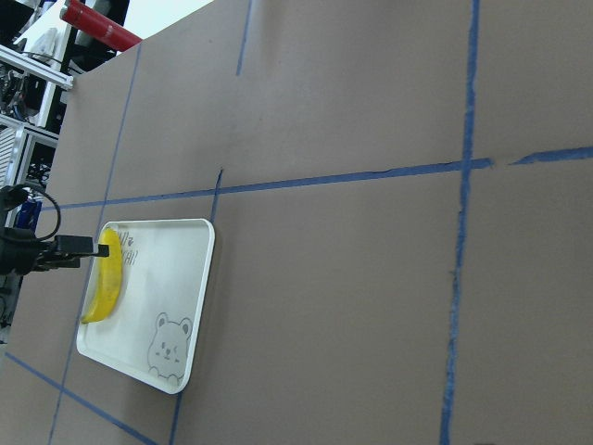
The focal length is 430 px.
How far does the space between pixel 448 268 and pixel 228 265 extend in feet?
1.081

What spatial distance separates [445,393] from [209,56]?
2.266 feet

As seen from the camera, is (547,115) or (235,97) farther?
(235,97)

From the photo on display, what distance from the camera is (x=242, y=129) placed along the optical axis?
0.686m

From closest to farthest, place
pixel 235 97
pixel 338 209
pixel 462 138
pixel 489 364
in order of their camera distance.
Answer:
pixel 489 364 → pixel 462 138 → pixel 338 209 → pixel 235 97

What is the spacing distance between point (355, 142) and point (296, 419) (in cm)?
33.6

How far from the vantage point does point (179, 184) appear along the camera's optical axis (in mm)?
772

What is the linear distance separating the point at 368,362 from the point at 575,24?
14.98 inches

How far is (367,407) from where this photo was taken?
439 mm

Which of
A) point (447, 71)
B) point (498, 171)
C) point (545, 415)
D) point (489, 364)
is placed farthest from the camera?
point (447, 71)

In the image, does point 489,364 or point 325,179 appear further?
point 325,179

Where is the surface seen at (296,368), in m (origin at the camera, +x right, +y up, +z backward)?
(-0.001, -0.175, -0.509)

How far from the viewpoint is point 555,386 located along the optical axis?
0.340 metres

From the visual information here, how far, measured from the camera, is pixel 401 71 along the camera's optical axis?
1.665 feet

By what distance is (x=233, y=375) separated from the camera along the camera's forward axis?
0.573 meters

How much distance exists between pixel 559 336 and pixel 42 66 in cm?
139.1

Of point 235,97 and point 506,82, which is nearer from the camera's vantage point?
point 506,82

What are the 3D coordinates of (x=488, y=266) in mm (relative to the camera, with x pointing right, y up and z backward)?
(176, -42, -394)

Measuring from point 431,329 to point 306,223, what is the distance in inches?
8.14

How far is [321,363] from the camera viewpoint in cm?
48.8

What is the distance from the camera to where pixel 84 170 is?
1070 millimetres

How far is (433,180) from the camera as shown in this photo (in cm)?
44.9

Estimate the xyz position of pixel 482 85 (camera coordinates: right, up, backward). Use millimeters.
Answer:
(189, 138, -438)
